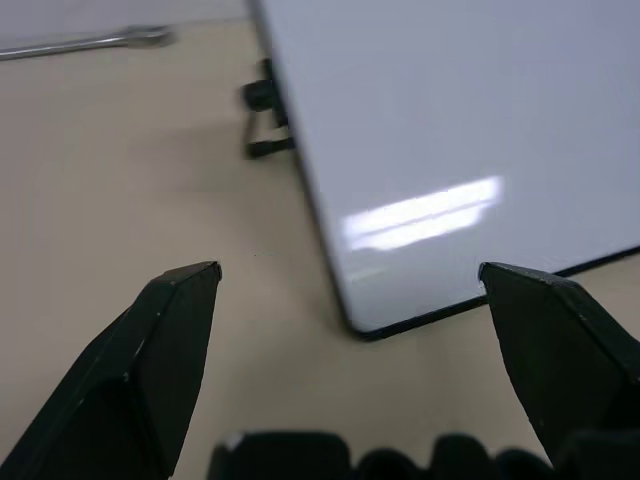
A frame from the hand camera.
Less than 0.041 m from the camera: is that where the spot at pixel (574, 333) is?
no
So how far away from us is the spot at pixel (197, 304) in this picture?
0.086 m
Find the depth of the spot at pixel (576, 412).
0.067 m
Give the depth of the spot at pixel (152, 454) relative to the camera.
0.066 m
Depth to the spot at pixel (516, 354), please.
0.086 m
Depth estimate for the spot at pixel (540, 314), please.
0.077 m
